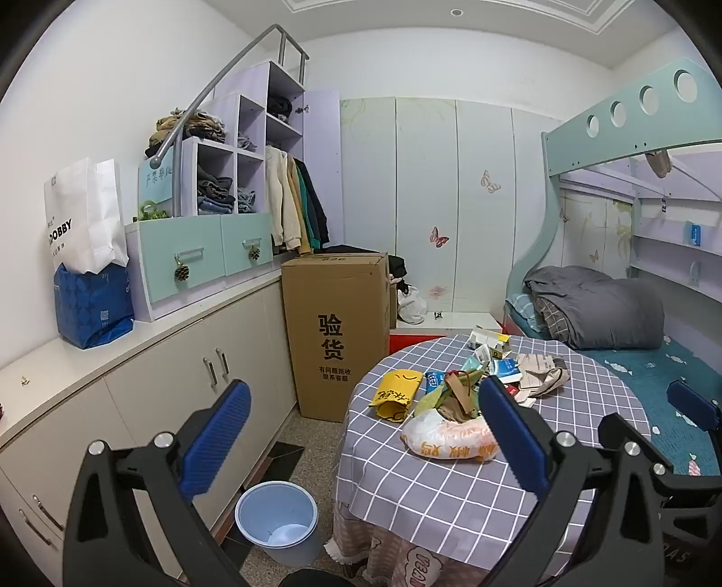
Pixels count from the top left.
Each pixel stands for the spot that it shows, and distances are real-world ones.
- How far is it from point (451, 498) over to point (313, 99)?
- 205 cm
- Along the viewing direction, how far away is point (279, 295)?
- 123 cm
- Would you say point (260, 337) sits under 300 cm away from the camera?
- yep
